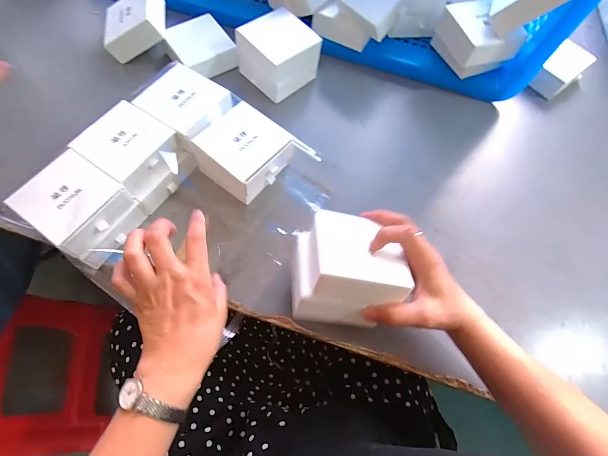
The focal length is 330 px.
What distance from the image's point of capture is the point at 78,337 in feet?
2.914

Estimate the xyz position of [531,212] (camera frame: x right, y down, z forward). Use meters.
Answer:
(0.319, -0.020, 0.488)

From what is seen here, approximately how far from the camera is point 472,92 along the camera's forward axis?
579 millimetres

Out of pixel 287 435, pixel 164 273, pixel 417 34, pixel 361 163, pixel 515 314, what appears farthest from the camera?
pixel 417 34

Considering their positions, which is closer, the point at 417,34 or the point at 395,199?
the point at 395,199

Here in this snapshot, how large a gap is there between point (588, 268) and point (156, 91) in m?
0.623

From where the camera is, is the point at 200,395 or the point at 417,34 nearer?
the point at 200,395

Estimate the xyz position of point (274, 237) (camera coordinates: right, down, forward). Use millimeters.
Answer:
(-40, 13, 436)

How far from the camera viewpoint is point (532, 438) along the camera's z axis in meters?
0.320

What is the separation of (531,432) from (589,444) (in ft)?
0.136

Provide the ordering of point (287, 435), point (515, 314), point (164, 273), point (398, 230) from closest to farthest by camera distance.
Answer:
point (164, 273) < point (398, 230) < point (287, 435) < point (515, 314)

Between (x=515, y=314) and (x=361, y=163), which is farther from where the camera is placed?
(x=361, y=163)

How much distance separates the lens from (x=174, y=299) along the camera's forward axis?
0.905ft

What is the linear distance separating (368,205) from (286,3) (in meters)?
0.348

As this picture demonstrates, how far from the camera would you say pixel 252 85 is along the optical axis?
562 millimetres

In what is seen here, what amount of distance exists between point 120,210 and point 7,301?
37.3 cm

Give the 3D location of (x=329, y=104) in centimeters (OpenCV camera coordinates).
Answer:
(4.1, -20.9, 57.4)

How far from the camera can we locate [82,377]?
2.799 feet

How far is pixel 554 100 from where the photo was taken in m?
0.602

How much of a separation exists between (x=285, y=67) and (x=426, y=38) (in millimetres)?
280

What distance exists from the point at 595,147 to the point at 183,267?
0.651 meters

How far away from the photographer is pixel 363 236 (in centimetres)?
35.5

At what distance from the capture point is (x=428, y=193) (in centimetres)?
50.9
